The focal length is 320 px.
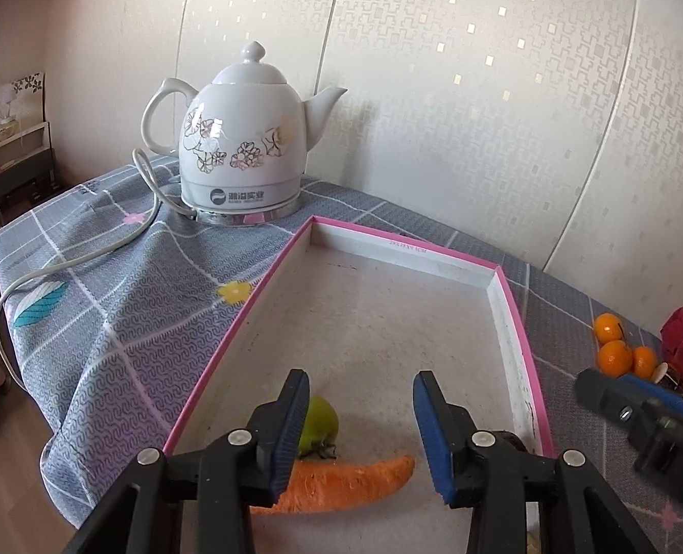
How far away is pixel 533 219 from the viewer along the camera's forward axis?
349 mm

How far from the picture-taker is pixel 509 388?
194 mm

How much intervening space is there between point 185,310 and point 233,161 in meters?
0.16

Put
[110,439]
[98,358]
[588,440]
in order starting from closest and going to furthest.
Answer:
[110,439] < [98,358] < [588,440]

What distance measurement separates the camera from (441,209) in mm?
410

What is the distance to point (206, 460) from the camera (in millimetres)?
62

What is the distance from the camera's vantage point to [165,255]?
22.9 centimetres

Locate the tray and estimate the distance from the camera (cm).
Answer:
(516, 348), 20.2 cm

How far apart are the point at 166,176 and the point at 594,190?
57.6 cm

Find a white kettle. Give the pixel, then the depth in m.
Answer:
(245, 144), 0.276 m

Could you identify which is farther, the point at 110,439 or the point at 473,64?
the point at 473,64

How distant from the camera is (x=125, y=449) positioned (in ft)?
0.37

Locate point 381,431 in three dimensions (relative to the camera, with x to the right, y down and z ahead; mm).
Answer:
(22, 87, 161)

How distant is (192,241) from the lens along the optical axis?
285 millimetres

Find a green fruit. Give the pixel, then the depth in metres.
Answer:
[322,422], 0.136 metres

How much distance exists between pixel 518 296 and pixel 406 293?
13.5 cm

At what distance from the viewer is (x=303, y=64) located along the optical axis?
1.315 feet

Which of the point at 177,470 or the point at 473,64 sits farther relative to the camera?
the point at 473,64

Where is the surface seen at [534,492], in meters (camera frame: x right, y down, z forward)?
(0.049, 0.055, 0.055)

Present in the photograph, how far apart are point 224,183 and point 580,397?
1.085 feet

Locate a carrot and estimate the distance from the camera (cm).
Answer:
(357,481), 11.7 cm
